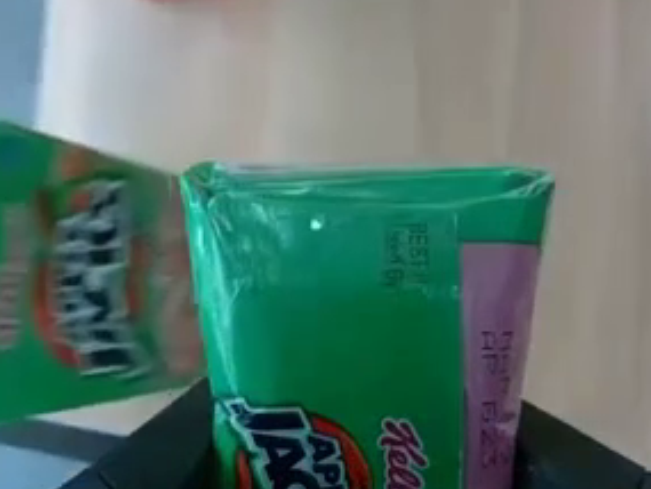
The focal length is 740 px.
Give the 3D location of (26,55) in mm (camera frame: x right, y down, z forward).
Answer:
(-656, -412, 1601)

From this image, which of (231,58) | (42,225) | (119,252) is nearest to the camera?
(42,225)

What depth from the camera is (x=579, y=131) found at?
381 millimetres

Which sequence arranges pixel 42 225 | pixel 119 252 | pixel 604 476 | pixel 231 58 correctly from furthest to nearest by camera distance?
pixel 231 58
pixel 119 252
pixel 42 225
pixel 604 476

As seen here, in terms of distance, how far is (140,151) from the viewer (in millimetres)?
291

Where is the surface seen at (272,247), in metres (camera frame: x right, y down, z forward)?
(-0.006, 0.000, 0.078)

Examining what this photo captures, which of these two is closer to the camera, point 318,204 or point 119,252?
point 318,204

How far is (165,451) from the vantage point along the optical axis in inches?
3.02

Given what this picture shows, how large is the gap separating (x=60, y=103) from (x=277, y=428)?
0.864 feet

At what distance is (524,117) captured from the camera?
0.39 m

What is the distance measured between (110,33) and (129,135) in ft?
0.15

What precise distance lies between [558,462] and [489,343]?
0.01 metres

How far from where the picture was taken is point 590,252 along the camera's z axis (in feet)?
1.22

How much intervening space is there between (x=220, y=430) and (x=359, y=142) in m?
0.19

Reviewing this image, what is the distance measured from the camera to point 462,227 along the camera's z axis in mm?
79

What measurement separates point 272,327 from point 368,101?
19.4 centimetres

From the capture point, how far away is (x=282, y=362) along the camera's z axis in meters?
0.08

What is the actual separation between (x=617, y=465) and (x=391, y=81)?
0.20 m

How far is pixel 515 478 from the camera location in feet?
0.27

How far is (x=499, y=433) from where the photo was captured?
81mm

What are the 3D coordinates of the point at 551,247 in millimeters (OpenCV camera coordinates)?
(113, 2, 380)

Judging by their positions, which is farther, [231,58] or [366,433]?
[231,58]

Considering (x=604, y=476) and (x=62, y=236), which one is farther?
(x=62, y=236)
